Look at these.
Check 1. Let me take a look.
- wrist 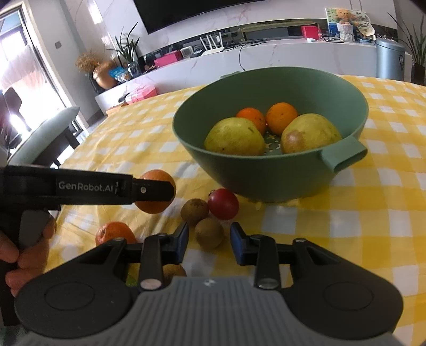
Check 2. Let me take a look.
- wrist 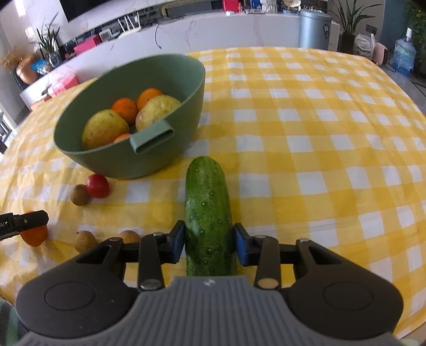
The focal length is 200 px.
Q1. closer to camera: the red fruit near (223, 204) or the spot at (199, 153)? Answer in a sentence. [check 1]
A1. The spot at (199, 153) is in front.

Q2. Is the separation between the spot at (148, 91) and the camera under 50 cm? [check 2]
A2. yep

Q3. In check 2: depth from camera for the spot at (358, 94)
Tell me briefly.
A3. 26.6 cm from the camera.

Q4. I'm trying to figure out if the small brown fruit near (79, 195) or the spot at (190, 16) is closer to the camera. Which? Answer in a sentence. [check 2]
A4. The small brown fruit near (79, 195) is closer.

